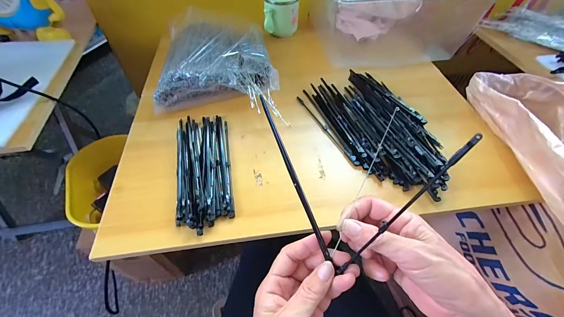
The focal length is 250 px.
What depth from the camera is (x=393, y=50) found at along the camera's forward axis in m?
0.556

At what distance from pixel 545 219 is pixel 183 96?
0.583 m

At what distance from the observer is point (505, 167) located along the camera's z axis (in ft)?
1.212

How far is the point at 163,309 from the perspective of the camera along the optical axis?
2.353ft

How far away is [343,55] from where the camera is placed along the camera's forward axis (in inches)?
21.46

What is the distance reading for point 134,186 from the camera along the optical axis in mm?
350

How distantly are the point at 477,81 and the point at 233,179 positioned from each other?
0.447 metres

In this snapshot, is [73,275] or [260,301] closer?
[260,301]

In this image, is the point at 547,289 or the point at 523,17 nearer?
the point at 547,289

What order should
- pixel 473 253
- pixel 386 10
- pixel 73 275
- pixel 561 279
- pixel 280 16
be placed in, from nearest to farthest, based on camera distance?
pixel 561 279 → pixel 473 253 → pixel 280 16 → pixel 386 10 → pixel 73 275

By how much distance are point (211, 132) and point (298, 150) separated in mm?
143

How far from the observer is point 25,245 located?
81.8 cm

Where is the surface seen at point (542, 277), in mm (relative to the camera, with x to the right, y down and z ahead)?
(345, 158, 337)

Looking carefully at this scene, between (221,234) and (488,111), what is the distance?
472mm

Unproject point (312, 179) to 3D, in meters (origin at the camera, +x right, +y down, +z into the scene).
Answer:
(0.044, 0.030, 0.360)

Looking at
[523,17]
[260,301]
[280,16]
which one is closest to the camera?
[260,301]

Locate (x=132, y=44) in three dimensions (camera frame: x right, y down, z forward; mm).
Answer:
(-454, -346, 775)

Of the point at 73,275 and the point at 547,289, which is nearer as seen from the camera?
the point at 547,289

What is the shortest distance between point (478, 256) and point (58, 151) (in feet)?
4.347

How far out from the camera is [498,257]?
393 mm

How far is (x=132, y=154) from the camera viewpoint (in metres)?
0.383

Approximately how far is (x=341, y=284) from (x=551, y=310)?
0.346 meters

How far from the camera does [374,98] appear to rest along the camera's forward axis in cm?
43.5
